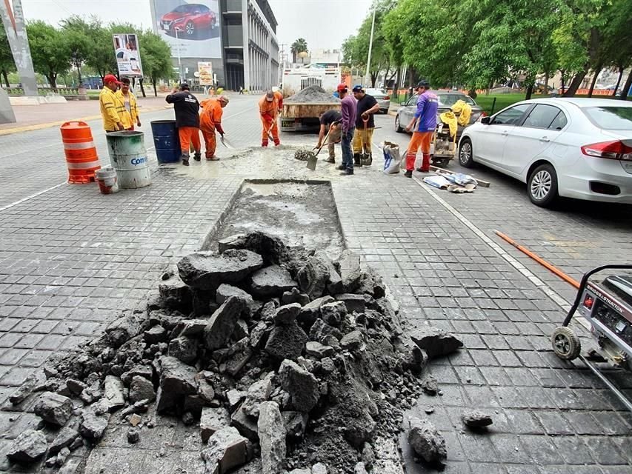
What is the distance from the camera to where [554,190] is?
20.0 feet

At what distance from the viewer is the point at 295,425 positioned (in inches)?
80.5

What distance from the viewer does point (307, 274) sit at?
3010mm

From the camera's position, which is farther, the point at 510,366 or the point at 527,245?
the point at 527,245

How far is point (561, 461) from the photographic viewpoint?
2.09m

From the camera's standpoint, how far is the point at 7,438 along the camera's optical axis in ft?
7.01

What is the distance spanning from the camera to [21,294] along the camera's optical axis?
3495mm

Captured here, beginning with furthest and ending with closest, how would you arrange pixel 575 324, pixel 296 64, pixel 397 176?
pixel 296 64 → pixel 397 176 → pixel 575 324

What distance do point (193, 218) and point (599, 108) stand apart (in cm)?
662

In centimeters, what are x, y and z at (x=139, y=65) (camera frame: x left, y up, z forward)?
(889, 865, 1888)

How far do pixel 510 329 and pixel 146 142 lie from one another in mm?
12093

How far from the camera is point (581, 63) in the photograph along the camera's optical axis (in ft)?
44.7

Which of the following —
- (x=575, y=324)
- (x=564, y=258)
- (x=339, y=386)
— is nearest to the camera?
(x=339, y=386)

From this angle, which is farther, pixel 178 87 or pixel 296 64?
pixel 296 64

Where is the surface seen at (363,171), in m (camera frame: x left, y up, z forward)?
(-1.11, 1.54, 8.74)

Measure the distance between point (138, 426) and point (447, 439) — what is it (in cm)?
180

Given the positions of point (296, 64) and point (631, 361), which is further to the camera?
point (296, 64)

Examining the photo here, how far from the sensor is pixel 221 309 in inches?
98.7

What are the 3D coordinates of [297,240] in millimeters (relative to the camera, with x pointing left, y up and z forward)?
(236, -43, 4791)

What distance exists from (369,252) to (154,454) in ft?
10.3

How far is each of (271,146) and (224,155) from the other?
2.05 m

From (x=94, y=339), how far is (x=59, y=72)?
48760mm

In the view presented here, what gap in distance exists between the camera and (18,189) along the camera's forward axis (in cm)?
680
